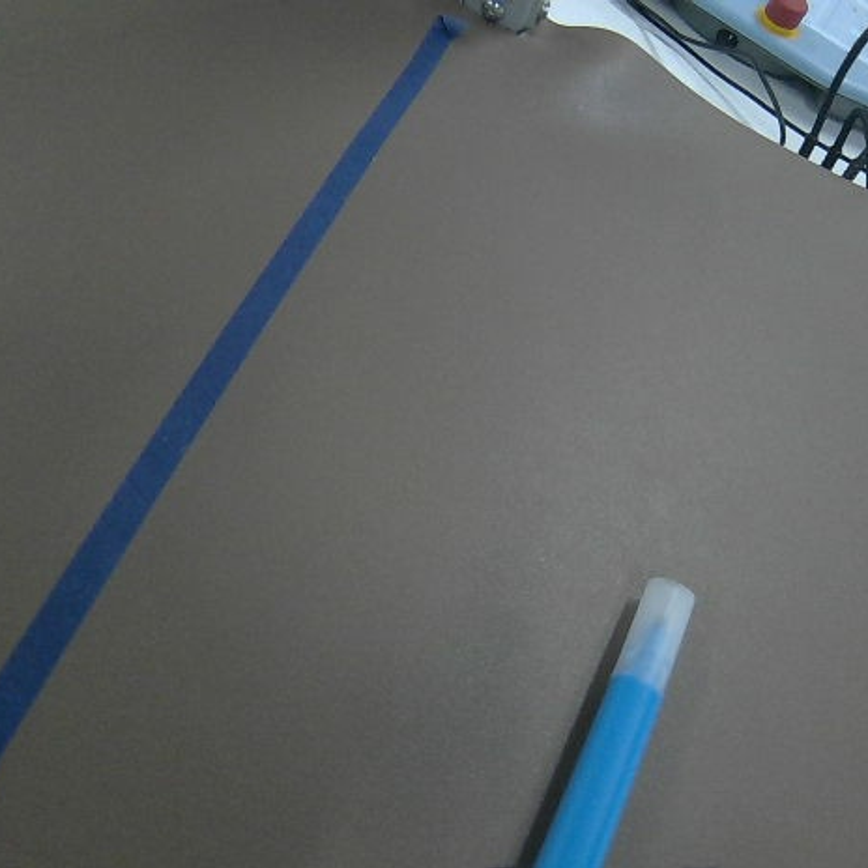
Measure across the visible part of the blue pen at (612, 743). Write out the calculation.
Real span ≈ 1.5 cm
Edge pixels: (590, 735), (642, 756)
Span in the image = sqrt((642 - 590)^2 + (756 - 735)^2) = 56 px
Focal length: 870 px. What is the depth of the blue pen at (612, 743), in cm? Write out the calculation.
Depth = focal length * real span / span in the image = 870 * 1.5 / 56 = 23.3 cm
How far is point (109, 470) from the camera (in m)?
0.235
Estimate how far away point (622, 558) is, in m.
0.278
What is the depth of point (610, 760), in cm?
23.1
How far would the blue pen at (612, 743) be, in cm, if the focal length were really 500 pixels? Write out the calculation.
Depth = focal length * real span / span in the image = 500 * 1.5 / 56 = 13.4 cm
